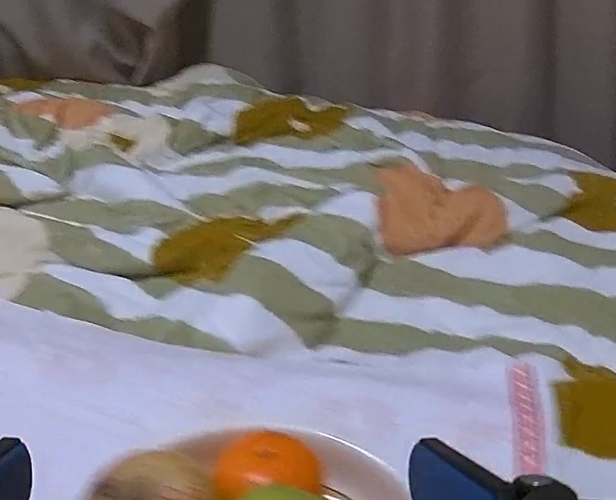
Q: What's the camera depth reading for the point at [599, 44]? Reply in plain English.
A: The camera is 1.25 meters from the point at [599, 44].
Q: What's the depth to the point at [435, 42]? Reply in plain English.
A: Roughly 1.33 meters from the viewpoint.
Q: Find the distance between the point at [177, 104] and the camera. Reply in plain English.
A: Around 1.26 meters.
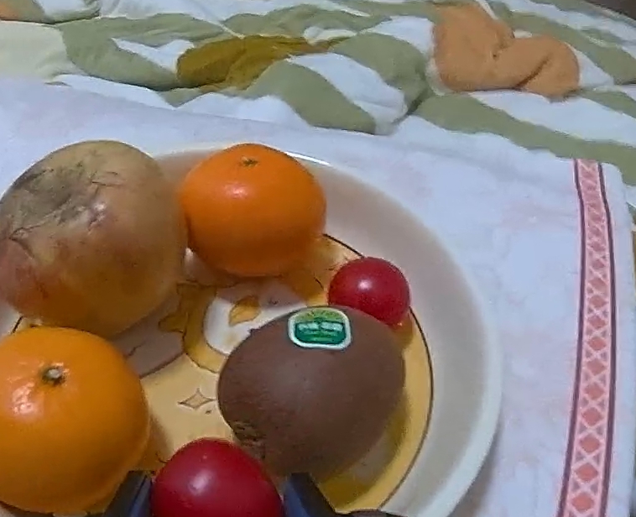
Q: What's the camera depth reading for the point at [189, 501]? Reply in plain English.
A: The camera is 0.13 meters from the point at [189, 501].
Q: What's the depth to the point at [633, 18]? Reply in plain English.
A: Roughly 1.23 meters from the viewpoint.
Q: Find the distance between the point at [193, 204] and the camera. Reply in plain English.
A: Around 0.24 meters.
